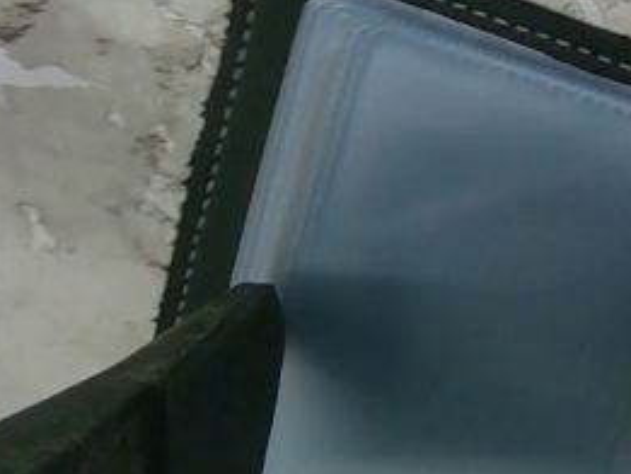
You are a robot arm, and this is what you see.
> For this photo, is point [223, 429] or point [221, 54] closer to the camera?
Point [223, 429].
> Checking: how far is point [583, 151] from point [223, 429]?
0.059 m.
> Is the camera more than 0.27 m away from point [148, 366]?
No.
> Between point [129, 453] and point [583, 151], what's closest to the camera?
Point [129, 453].
